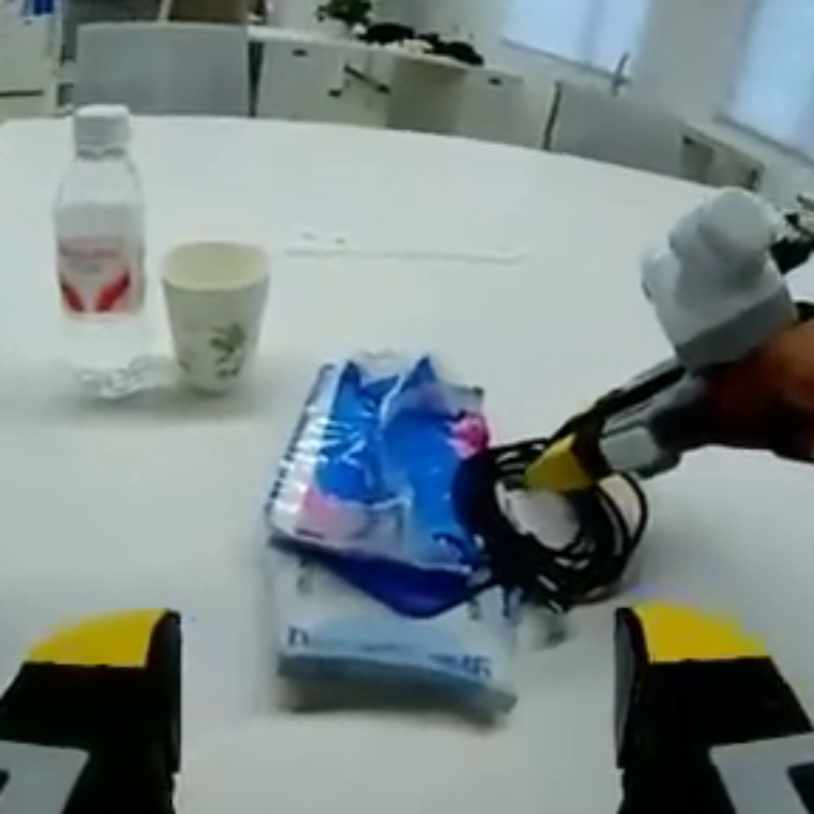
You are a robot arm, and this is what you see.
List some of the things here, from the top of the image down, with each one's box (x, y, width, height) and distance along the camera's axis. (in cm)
office chair: [73, 23, 179, 93], 124.2 cm
office chair: [548, 82, 136, 96], 168.9 cm
clear plastic water bottle: [54, 105, 93, 291], 28.1 cm
white paper cup: [161, 240, 108, 153], 32.4 cm
blue tissue pack: [266, 353, 223, 266], 29.1 cm
blue tissue pack: [269, 551, 248, 173], 21.9 cm

